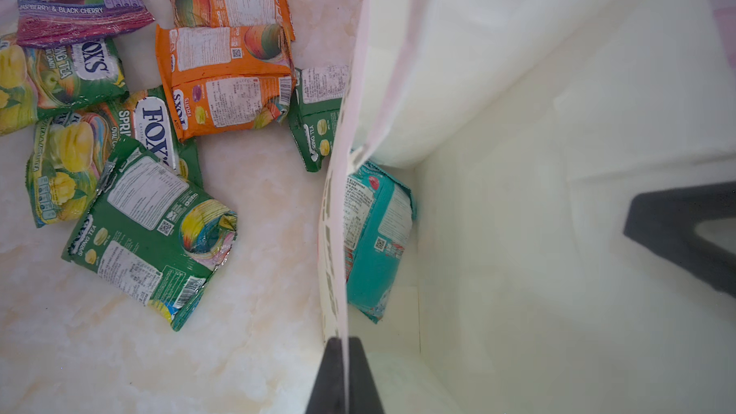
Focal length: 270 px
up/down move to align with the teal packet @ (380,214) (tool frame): down: 1.9 in
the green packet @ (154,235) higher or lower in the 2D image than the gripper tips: higher
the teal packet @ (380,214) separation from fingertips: 7.1 in
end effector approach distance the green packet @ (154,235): 6.5 in
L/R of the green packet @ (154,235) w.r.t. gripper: left
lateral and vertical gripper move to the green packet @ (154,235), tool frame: left: 7.5 in, then down: 2.7 in
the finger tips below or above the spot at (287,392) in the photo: above
